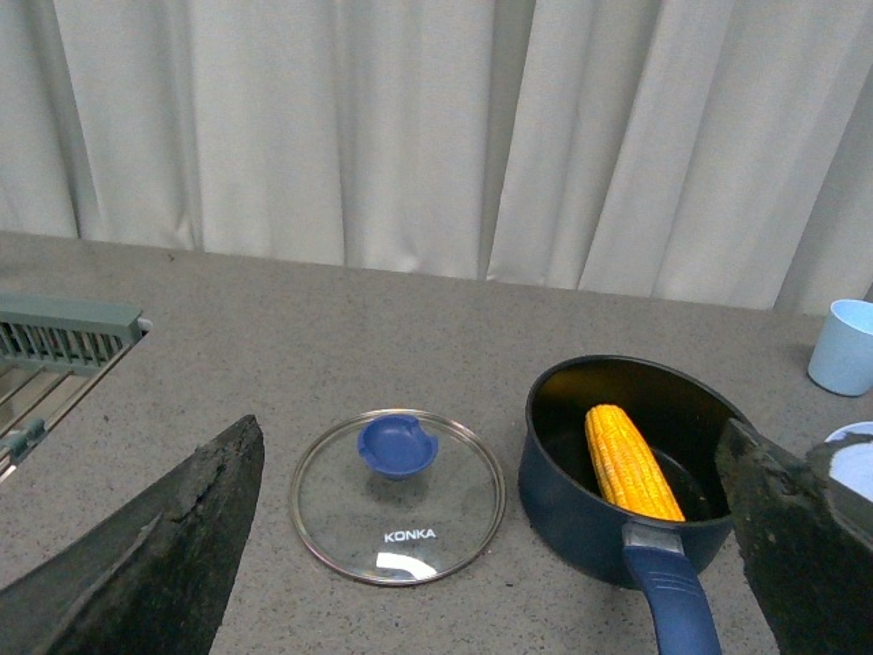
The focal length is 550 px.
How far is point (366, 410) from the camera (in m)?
0.511
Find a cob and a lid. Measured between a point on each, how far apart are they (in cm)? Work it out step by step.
Cob: pixel (632, 481), depth ≈ 37.8 cm
Lid: pixel (398, 491), depth ≈ 42.8 cm
Offset across the image ≈ 16.7 cm
Depth offset = 42.8 - 37.8 = 5.0 cm
Straight-line distance = √(offset across the image² + depth offset²) = √(16.7² + 5.0²) = 17.4 cm
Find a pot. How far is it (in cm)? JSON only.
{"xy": [629, 549], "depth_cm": 31.5}
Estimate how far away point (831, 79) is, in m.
0.565
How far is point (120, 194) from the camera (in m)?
0.725
